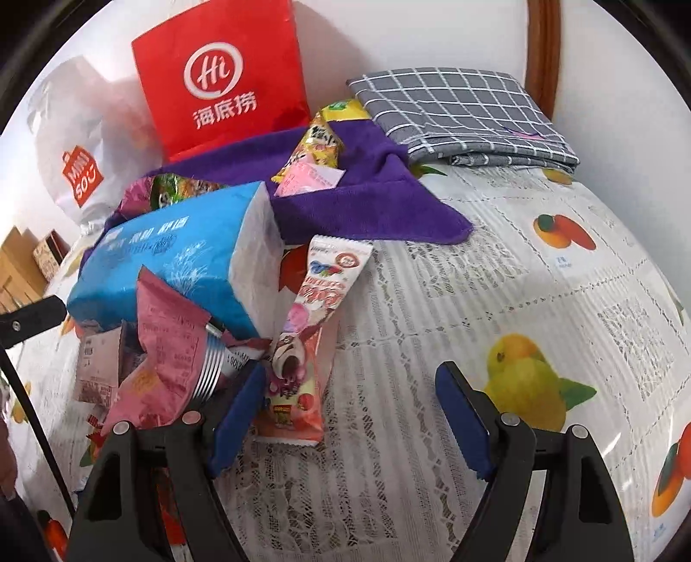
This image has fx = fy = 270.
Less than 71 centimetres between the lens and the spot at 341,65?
yes
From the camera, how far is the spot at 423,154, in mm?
Its depth is about 244 millimetres.
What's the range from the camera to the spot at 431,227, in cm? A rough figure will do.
Its depth is about 18 centimetres.
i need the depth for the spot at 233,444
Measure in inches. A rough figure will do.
Maybe 3 inches.
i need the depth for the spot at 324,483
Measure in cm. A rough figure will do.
Depth: 9 centimetres.
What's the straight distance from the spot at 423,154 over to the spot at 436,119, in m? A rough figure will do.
Somewhere around 0.10 metres.
